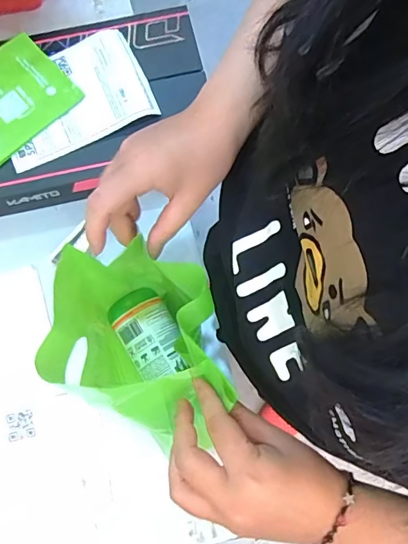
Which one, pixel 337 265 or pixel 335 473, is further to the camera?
pixel 335 473

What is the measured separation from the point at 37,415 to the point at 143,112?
0.41 meters

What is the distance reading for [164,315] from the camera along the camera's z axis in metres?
0.54

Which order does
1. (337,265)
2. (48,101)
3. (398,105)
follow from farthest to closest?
(48,101) > (337,265) > (398,105)

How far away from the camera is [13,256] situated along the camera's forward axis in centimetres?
62.0

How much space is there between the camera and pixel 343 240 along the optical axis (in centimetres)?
21.7

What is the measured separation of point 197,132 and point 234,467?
0.778ft

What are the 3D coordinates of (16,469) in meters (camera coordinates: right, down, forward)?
(-0.226, 0.237, 0.552)

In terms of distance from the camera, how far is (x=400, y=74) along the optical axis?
18.0 centimetres

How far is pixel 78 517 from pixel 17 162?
444 mm

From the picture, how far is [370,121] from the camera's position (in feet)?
0.64

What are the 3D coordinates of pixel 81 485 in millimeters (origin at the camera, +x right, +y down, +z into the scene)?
(-144, 250, 538)

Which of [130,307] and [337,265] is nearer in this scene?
[337,265]

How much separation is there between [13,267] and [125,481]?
0.31 metres

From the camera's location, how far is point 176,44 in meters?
0.63

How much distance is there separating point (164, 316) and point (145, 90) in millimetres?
305

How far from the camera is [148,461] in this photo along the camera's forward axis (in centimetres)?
53.7

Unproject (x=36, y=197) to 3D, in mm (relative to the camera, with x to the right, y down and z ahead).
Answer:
(-226, -101, 609)

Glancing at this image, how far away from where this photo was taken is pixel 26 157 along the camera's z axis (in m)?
0.59

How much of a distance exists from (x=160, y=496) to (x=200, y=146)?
0.40 m

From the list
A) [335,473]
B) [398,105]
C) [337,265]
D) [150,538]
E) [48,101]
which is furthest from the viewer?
[48,101]

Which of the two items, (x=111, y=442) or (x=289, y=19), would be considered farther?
(x=111, y=442)

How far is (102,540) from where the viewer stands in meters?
0.52
